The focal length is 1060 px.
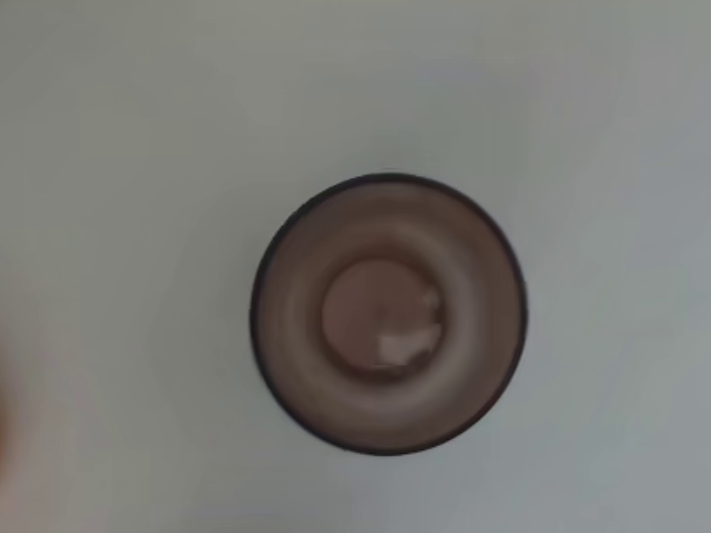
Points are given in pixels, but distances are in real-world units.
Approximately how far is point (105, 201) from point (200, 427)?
0.079 metres

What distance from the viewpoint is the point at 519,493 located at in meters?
0.353

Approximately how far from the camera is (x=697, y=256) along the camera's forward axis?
1.164 ft

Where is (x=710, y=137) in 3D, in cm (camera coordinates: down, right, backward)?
(-4.4, 12.0, -35.5)

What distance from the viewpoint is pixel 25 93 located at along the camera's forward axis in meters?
0.354

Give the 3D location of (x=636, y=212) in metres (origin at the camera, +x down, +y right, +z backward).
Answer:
(-0.018, 0.095, -0.355)

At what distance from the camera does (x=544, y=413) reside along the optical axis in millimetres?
354

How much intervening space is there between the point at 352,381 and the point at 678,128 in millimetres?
139

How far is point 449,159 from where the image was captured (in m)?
0.354

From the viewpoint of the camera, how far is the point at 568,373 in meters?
0.354

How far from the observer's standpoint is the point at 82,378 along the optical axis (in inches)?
13.88

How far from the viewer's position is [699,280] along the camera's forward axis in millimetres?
355

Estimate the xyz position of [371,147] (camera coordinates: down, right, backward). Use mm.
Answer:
(-39, 5, -354)

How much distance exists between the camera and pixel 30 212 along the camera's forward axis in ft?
1.159

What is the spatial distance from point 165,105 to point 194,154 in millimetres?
18

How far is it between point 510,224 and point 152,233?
0.387ft

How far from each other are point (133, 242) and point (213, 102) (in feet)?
0.172

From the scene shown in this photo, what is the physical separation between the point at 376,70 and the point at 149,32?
0.074 metres
